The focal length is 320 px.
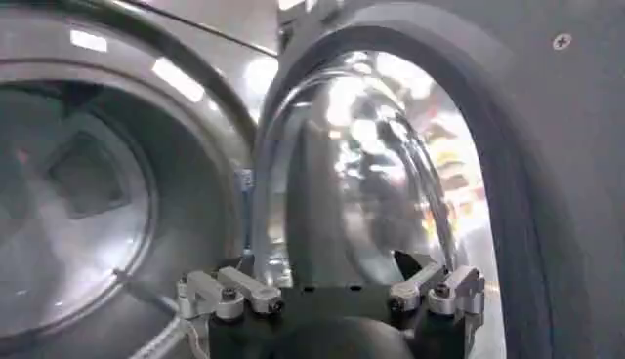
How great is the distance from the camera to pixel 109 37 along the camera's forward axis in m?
0.44

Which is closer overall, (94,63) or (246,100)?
(94,63)

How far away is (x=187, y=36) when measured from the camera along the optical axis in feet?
1.63

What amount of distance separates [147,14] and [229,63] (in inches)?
5.49

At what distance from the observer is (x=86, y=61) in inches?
16.74

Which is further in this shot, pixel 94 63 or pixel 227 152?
pixel 227 152

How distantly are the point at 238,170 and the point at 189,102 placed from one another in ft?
0.47

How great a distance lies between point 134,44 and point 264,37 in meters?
0.25

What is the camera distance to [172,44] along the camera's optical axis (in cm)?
48.5

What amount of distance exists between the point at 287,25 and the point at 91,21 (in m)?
0.41

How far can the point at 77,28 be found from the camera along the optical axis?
16.25 inches

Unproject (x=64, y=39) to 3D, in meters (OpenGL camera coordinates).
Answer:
(-0.315, 0.183, -0.405)

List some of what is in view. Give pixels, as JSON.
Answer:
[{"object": "drum", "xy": [89, 184]}]

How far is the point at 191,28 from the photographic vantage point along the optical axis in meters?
0.51

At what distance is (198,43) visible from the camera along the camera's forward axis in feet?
1.68

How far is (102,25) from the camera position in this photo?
0.43 m

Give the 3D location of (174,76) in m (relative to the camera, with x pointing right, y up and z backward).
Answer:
(-0.221, 0.170, -0.509)
